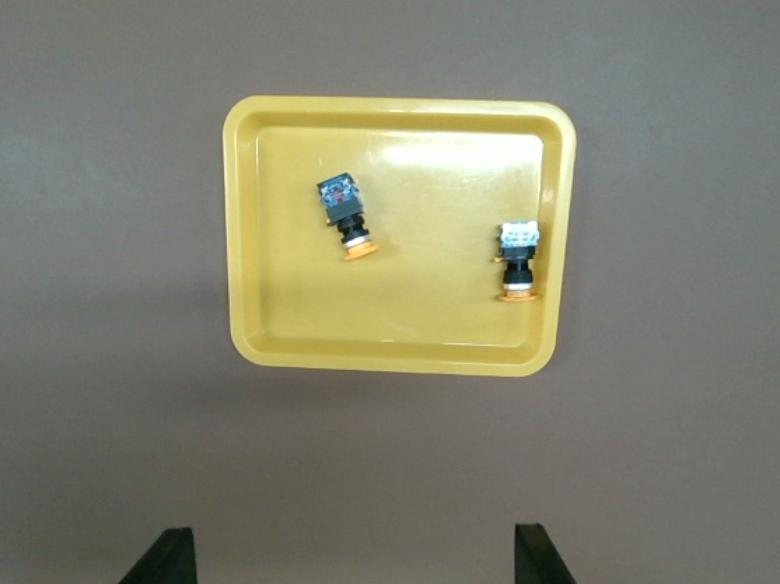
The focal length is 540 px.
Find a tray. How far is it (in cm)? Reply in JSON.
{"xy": [290, 310], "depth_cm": 58.2}
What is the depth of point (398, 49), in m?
0.510
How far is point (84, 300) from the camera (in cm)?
59.1
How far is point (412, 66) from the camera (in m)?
0.513
